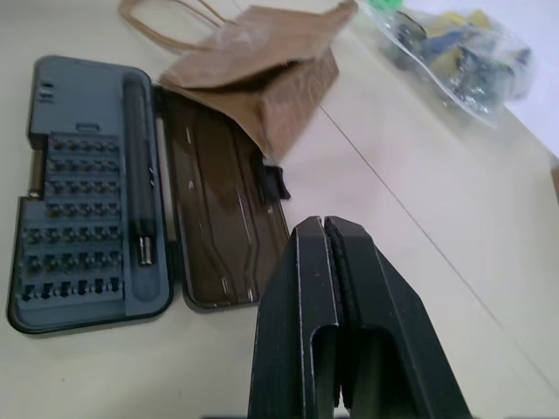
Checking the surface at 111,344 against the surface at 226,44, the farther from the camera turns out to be the surface at 226,44.
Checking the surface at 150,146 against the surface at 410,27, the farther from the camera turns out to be the surface at 410,27.
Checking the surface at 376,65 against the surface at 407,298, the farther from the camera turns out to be the surface at 376,65.
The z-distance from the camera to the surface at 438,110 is 48.1 centimetres.
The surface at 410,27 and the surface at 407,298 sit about 52.9 centimetres from each other.
